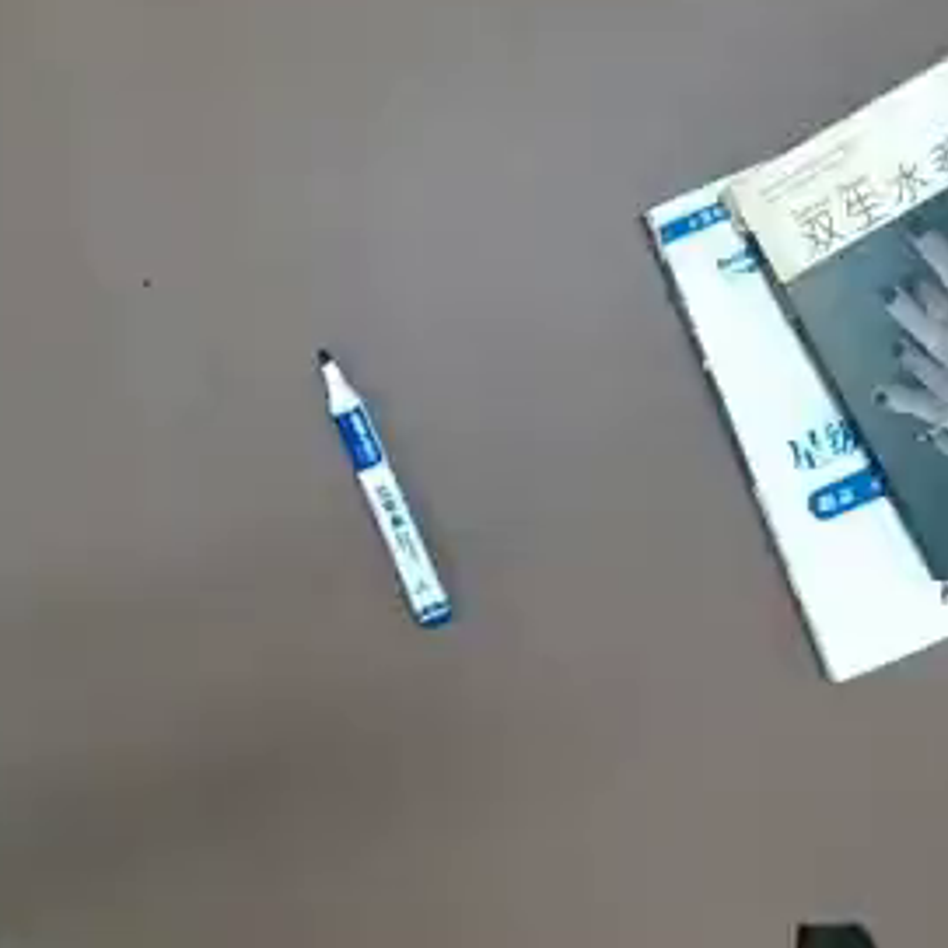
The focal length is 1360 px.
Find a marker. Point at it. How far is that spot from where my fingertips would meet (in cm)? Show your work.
Where the fingertips would meet: pixel (409, 935), depth ≈ 15.6 cm
Marker: pixel (376, 474), depth ≈ 61.7 cm
Forward = object depth - fingertip depth = 61.7 - 15.6 = 46.1 cm
Right of the fingertips ≈ -4.0 cm
Down from the fingertips ≈ -4.9 cm
Straight-line distance = sqrt(forward^2 + right^2 + down^2) = sqrt(46.1^2 + (-4.0)^2 + (-4.9)^2) = 46.5 cm
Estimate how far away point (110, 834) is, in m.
0.637
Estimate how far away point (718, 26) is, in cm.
62.3
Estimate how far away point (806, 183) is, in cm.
60.7
